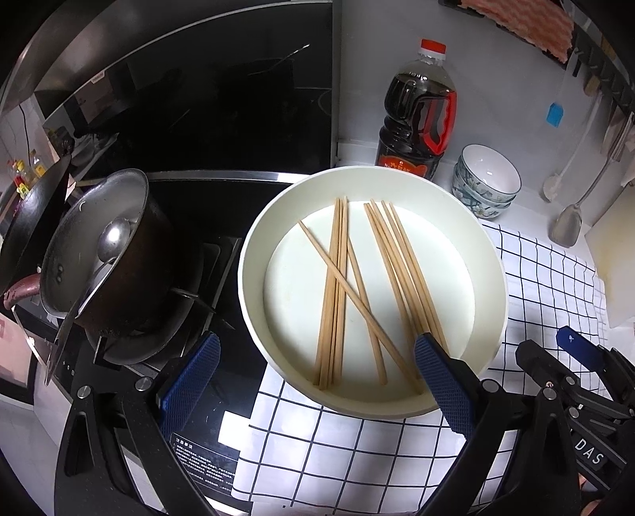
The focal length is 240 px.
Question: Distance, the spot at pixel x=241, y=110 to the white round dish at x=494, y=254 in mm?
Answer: 394

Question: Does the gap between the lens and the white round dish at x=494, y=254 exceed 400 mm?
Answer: No.

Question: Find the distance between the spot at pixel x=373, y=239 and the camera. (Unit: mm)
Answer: 305

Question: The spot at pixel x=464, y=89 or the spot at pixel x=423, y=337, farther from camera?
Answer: spot at pixel x=464, y=89

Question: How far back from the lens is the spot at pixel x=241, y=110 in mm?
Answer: 299

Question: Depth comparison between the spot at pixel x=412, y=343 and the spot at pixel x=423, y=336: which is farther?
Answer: spot at pixel x=412, y=343

